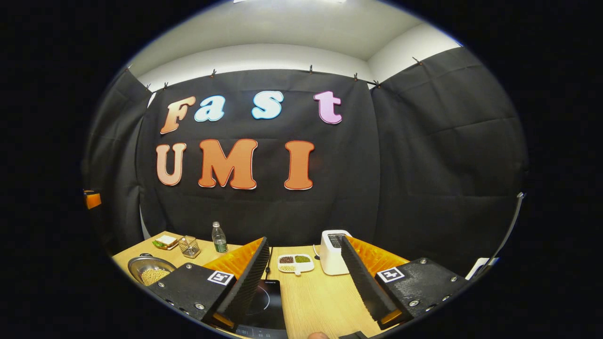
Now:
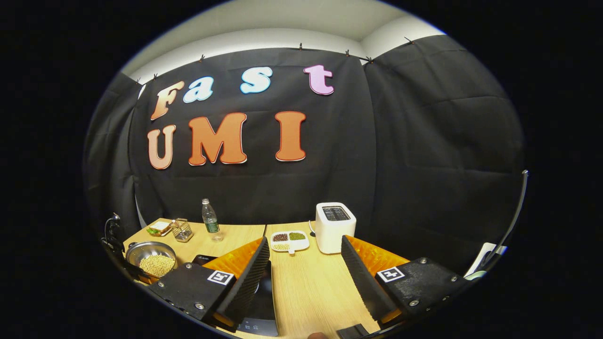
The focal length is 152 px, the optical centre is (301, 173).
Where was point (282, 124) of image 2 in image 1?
[292, 153]
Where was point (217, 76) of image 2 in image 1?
[229, 96]
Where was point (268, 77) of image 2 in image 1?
[279, 103]
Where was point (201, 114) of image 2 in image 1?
[212, 136]
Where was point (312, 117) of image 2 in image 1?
[320, 147]
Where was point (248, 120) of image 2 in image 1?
[258, 147]
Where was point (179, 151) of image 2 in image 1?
[189, 171]
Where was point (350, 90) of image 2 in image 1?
[357, 118]
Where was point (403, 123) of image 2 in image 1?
[407, 152]
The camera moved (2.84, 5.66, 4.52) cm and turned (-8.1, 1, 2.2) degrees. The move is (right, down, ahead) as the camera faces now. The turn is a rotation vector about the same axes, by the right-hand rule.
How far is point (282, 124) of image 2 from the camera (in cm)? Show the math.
Match in image 1: (292, 153)
Lens distortion: too large to triangulate
Depth by eye ≈ 79.6 cm
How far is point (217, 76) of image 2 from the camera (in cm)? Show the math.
Match in image 1: (229, 96)
Lens distortion: too large to triangulate
Depth by eye ≈ 66.5 cm
